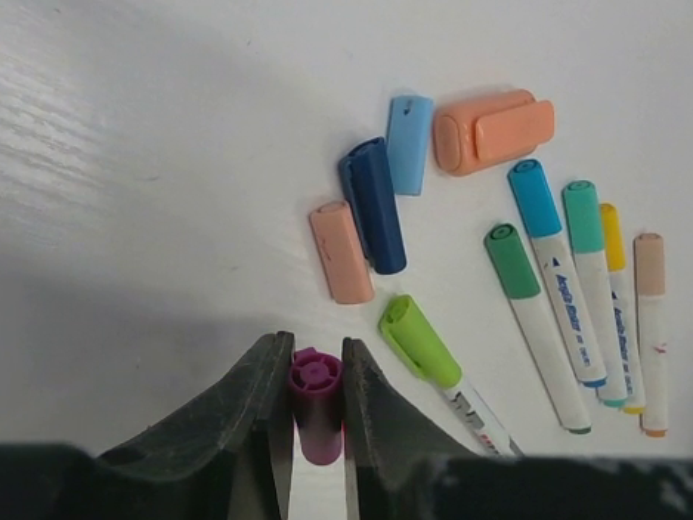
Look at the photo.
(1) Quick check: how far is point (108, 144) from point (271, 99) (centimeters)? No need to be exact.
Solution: Approximately 5cm.
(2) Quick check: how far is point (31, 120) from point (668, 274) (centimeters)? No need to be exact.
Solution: Approximately 31cm.
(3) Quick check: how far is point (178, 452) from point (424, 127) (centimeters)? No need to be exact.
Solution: Approximately 13cm.
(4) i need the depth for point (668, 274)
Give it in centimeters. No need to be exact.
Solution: Maybe 32cm.
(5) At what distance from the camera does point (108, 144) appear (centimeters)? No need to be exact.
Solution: It's roughly 14cm from the lens.
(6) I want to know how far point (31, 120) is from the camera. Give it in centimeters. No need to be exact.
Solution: I'd say 12cm.
